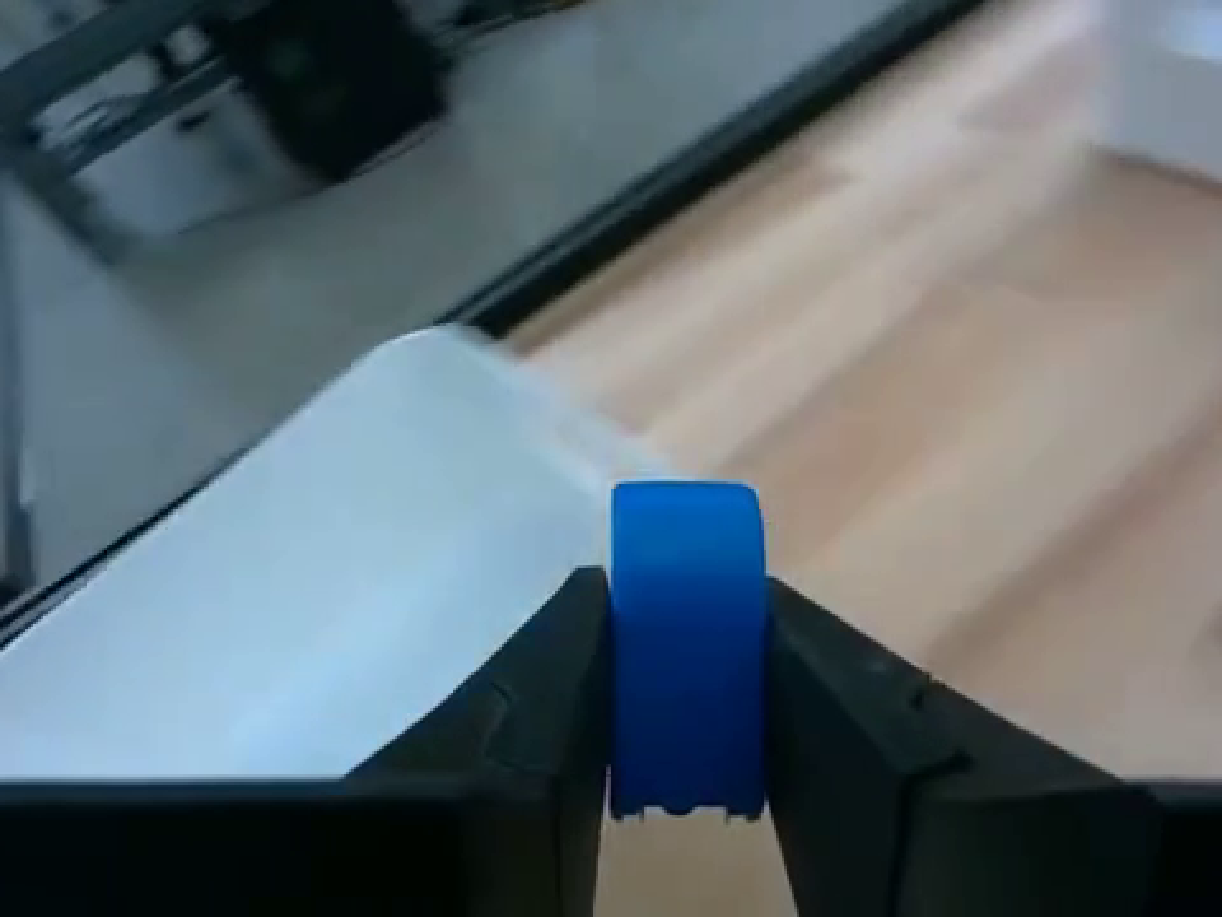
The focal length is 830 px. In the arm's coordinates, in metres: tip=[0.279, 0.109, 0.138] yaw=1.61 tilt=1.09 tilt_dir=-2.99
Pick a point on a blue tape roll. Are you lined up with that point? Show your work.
Blue tape roll: at (688, 635)
Going straight down, the gripper lands at: (679, 610)
Offset right in the picture ≈ 0.002 m
Offset up in the picture ≈ -0.013 m
Picture right, in the arm's axes = (cos(yaw), sin(yaw)) = (cos(1.61), sin(1.61)) = (-0.039, 0.999)
Picture up, in the arm's axes = (-sin(yaw), cos(yaw)) = (-0.999, -0.039)
Move = offset right × picture right + offset up × picture up = 0.002 × (-0.039, 0.999) + (-0.013) × (-0.999, -0.039) = (0.013, 0.003) m
Target = tip + move = (0.279, 0.109) + (0.013, 0.003) = (0.292, 0.112) m
Distance to move = √(0.013² + 0.003²) = 0.013 m
Lined up (within 0.02 m)? 0.013 < 0.02, so yes
